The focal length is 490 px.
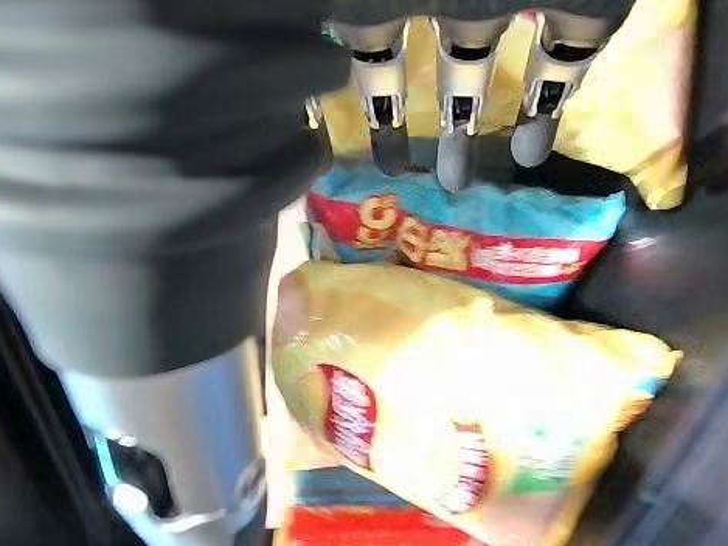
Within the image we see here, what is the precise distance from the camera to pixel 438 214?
0.270m

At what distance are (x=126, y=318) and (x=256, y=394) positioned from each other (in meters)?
0.028

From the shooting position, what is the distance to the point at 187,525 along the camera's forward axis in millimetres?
84

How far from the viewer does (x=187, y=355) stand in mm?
69

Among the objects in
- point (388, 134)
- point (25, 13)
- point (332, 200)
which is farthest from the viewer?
point (332, 200)

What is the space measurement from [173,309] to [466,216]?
0.722 feet

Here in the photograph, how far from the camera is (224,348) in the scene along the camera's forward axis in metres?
0.073

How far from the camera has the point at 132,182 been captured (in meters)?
0.056

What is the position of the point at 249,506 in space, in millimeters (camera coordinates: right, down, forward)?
(-21, 42, 89)

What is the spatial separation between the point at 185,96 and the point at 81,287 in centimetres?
2.6

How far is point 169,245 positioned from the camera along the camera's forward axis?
0.194 feet

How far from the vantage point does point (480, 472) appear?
0.785 ft

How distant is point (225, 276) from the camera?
0.067 m

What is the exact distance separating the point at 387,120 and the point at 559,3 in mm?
107

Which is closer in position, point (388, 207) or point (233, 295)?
point (233, 295)

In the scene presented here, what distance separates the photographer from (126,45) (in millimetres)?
47

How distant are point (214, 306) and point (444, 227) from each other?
215 mm

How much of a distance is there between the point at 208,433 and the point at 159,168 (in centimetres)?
4.2

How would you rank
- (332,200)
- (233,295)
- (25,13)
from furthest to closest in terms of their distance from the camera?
(332,200) → (233,295) → (25,13)

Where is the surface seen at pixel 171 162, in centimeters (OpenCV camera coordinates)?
(-2.2, -1.2, 5.6)

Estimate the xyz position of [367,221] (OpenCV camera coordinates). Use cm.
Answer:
(0.2, -3.0, 28.2)

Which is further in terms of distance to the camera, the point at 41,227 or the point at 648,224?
the point at 648,224

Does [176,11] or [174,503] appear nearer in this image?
[176,11]
